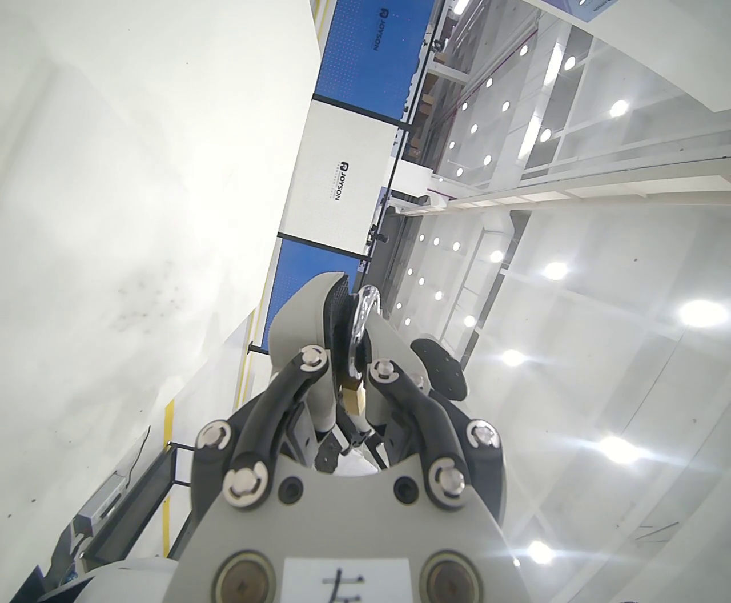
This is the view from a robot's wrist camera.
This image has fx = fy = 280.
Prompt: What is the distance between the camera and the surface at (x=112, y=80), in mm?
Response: Estimated at 144 mm.

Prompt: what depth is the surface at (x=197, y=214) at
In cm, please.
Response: Approximately 28.8 cm.

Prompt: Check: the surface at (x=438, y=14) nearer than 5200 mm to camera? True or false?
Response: true

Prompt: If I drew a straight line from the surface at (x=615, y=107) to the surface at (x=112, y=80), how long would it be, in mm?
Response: Roughly 8431 mm in a straight line.

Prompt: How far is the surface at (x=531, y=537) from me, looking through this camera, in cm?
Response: Close to 616.5 cm.

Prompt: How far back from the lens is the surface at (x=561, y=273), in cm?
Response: The depth is 666.4 cm.

